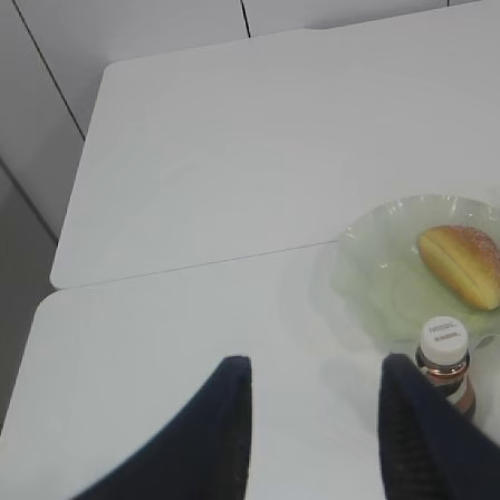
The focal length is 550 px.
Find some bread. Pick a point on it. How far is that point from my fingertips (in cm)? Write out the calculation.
Where the fingertips would meet: pixel (314, 394), depth: about 12.0 cm
Bread: pixel (458, 253), depth: about 56.6 cm
Forward = object depth - fingertip depth = 56.6 - 12.0 = 44.6 cm
Right of the fingertips: about 15.6 cm
Down from the fingertips: about -2.8 cm
Total distance = sqrt(forward^2 + right^2 + down^2) = sqrt(44.6^2 + 15.6^2 + (-2.8)^2) = 47.3 cm
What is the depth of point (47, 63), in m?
1.090
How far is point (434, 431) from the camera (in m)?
0.086
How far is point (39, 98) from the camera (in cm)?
114.4
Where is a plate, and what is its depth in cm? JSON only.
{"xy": [382, 278], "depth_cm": 62.0}
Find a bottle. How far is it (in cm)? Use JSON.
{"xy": [441, 356], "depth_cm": 37.4}
